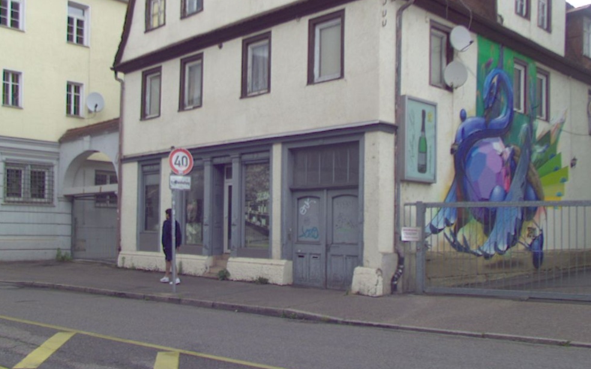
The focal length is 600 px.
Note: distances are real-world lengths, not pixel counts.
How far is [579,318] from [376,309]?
3233 millimetres

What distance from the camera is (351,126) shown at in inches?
537

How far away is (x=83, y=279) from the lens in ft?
50.2

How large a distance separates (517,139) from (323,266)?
751 centimetres

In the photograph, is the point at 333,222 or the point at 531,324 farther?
the point at 333,222

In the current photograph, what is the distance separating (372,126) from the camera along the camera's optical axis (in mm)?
13222

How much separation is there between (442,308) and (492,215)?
6.11 meters

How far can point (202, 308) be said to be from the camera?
11181 millimetres

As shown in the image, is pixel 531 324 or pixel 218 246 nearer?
pixel 531 324

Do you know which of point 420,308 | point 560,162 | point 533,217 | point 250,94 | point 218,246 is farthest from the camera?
point 560,162

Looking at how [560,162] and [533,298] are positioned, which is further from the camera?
[560,162]

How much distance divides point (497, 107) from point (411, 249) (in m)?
5.54

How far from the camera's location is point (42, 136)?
72.3ft

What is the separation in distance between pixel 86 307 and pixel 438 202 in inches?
299

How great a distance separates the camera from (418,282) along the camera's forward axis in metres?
13.4

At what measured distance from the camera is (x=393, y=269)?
13157 mm

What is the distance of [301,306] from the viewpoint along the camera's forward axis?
11235 mm

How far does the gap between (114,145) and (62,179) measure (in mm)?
3858

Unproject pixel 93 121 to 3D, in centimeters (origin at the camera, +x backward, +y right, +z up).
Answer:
(-2363, -818, 247)

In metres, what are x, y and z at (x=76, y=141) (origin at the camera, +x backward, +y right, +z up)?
(-21.79, -8.20, 1.58)

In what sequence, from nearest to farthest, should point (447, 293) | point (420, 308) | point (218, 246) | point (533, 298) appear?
point (420, 308) → point (533, 298) → point (447, 293) → point (218, 246)

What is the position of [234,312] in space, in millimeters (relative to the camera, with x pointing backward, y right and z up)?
(-10651, -1101, -2248)

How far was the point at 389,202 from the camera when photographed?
13363mm
